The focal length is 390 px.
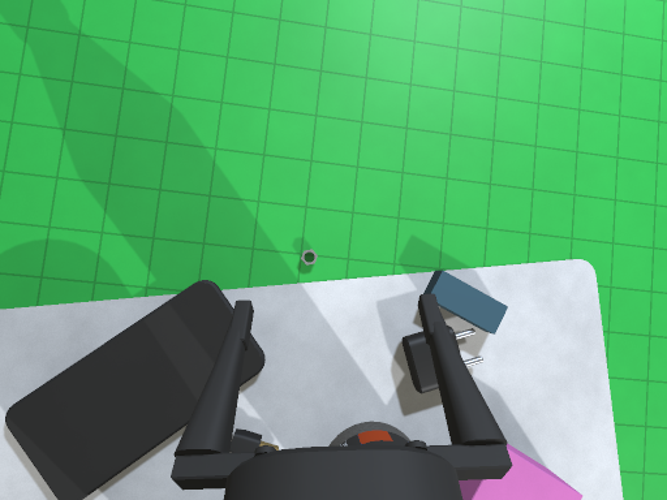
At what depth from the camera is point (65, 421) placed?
0.762 ft

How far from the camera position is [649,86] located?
293 millimetres

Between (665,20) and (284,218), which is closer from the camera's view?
(284,218)

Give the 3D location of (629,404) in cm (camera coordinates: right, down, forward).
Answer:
(21.1, 11.0, 27.6)

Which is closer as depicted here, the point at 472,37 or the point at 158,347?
the point at 158,347

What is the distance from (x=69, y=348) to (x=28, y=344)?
0.081 feet

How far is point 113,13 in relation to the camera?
258 mm

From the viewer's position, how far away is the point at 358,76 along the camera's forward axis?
0.272 metres

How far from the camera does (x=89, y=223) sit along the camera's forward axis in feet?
0.816

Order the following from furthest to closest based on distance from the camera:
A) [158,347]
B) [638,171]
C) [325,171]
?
[638,171]
[325,171]
[158,347]

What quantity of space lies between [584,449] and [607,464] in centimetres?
2.0

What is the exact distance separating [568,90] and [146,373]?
1.151ft

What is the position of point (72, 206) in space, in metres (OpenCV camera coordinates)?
(-0.167, -0.028, 0.248)

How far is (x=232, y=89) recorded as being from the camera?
0.862ft

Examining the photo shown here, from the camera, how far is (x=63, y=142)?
250 millimetres

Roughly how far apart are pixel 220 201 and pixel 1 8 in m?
0.188

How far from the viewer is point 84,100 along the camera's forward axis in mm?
253
